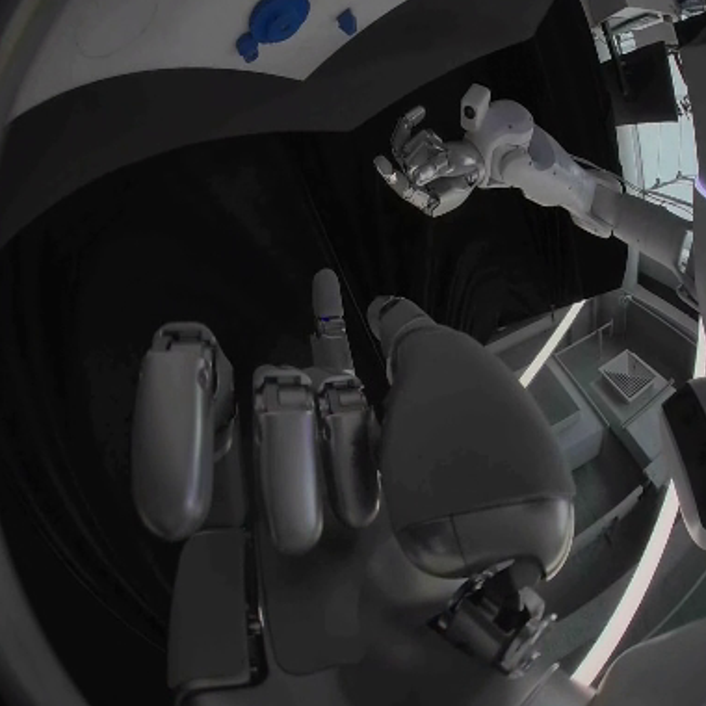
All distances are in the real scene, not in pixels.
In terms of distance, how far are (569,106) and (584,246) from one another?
62.9cm

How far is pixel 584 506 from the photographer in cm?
139.3

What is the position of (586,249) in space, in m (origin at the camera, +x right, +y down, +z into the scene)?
(1.289, -0.459, 0.953)

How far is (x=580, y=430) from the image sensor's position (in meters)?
1.612

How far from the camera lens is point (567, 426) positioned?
169.6 cm

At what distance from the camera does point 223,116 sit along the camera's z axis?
27.6 centimetres

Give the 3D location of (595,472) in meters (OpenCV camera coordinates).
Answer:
(2.204, 0.934, 1.514)

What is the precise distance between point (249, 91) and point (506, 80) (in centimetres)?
123.0

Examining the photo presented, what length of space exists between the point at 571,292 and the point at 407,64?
55.28 inches

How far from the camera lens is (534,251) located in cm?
104.3

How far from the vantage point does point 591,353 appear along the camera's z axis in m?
2.136

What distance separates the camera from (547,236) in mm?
997

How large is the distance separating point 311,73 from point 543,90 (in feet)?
4.288

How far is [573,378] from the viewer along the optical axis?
1.972m

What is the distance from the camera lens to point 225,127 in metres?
0.306

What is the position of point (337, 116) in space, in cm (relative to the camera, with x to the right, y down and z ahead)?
(-5.2, -47.3, 51.7)
